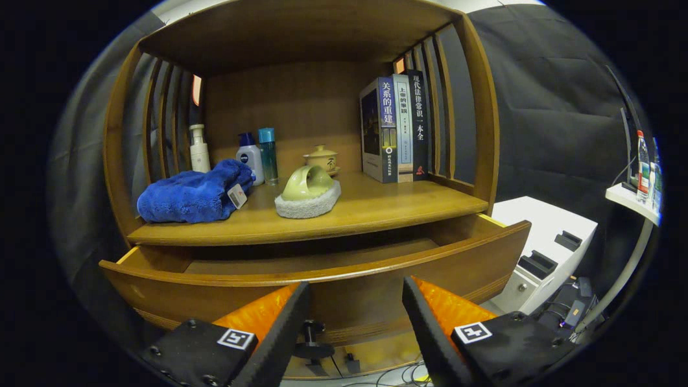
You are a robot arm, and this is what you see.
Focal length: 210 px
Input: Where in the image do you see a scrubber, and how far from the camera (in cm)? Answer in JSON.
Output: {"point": [308, 192], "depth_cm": 25.9}
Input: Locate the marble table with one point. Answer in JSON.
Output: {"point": null}
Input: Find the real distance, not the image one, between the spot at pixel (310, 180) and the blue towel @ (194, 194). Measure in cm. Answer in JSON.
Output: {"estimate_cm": 16.2}
